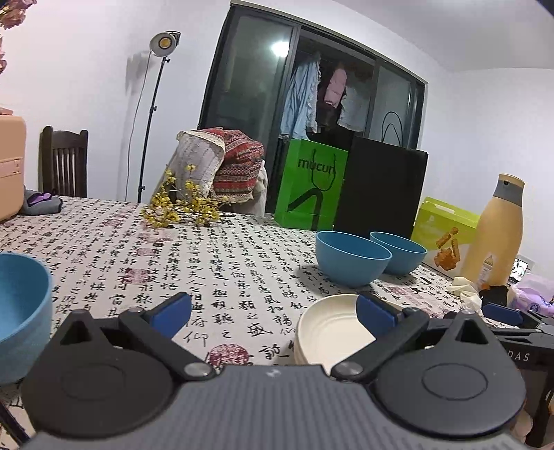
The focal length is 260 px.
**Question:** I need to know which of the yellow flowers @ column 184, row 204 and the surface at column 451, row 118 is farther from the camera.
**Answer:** The surface at column 451, row 118

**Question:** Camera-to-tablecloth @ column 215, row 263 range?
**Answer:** 449 mm

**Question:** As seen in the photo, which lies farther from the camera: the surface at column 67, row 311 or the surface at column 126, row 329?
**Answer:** The surface at column 67, row 311

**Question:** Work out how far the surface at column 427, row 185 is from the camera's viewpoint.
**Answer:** 2779 mm

